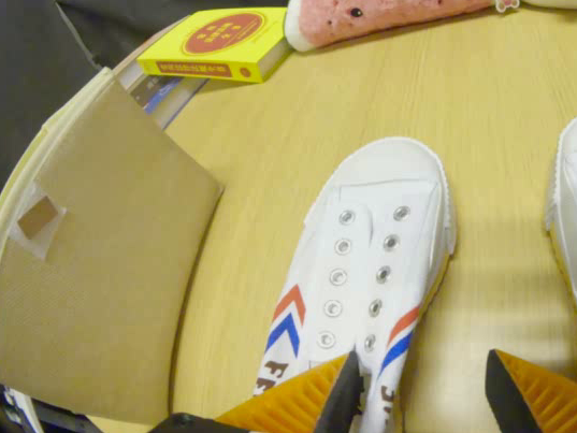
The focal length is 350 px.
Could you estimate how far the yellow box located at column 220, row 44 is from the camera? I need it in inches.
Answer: 18.0
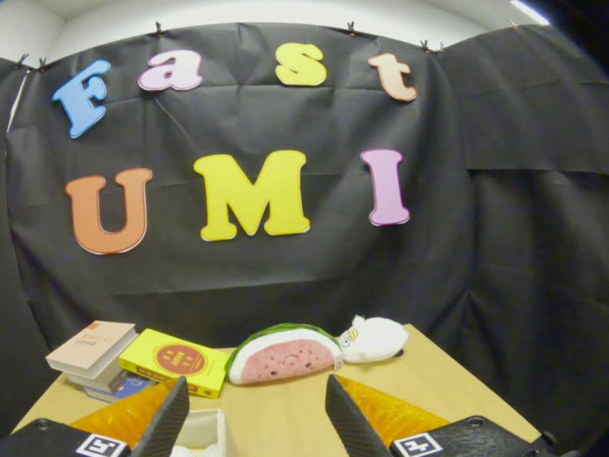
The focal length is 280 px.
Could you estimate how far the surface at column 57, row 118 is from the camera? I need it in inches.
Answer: 27.2
